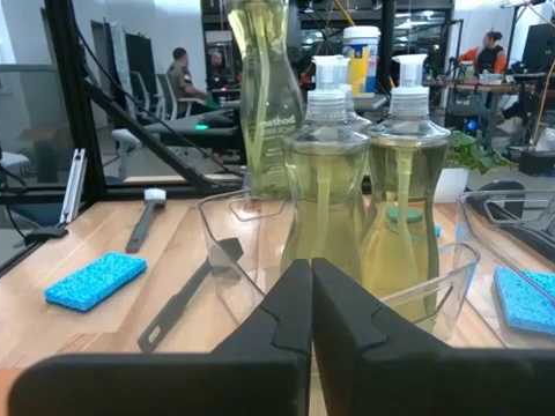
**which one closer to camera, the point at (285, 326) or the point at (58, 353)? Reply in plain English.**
The point at (285, 326).

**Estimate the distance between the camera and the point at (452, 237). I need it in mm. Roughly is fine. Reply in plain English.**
I'd say 559 mm.

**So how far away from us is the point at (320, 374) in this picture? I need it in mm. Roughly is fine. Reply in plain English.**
The camera is 89 mm from the point at (320, 374).

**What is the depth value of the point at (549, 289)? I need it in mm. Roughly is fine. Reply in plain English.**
Looks like 389 mm.

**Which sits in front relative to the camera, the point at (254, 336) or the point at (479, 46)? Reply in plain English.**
The point at (254, 336) sits closer.

